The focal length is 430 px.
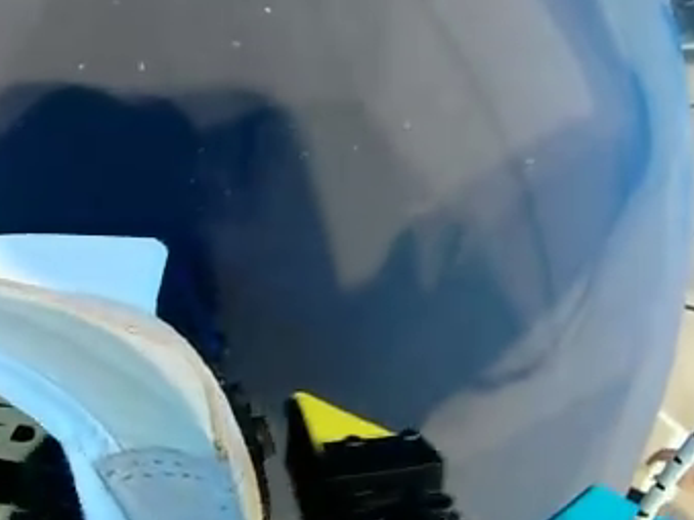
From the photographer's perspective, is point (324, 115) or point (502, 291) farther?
point (502, 291)

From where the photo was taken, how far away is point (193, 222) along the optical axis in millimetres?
140

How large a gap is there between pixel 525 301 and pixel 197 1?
0.226 m

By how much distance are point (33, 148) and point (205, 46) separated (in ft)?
0.230

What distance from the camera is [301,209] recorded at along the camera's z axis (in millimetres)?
160

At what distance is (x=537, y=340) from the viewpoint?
0.255m

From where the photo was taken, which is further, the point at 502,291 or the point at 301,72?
the point at 502,291

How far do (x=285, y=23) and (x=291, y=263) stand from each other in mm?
93

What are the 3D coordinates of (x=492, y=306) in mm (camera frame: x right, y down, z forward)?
(79, 25, 225)

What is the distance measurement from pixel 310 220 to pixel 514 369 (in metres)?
0.167

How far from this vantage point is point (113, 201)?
0.411 feet

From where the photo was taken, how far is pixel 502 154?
0.216m

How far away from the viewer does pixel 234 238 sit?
0.488 ft

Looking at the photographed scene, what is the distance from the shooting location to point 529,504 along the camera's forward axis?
0.307 meters

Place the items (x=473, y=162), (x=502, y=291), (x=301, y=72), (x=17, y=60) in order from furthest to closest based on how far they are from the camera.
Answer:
1. (x=502, y=291)
2. (x=473, y=162)
3. (x=301, y=72)
4. (x=17, y=60)

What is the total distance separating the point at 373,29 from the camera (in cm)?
16.8

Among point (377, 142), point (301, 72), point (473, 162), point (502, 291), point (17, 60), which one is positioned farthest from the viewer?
point (502, 291)

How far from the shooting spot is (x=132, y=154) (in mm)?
126

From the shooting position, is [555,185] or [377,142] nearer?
[377,142]

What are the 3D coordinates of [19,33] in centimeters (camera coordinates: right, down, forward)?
(-10.5, -7.7, 9.9)

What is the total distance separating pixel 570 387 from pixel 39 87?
0.369 m

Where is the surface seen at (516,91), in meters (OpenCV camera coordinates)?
(0.101, -0.091, 0.220)

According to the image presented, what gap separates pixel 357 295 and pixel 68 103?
0.131m
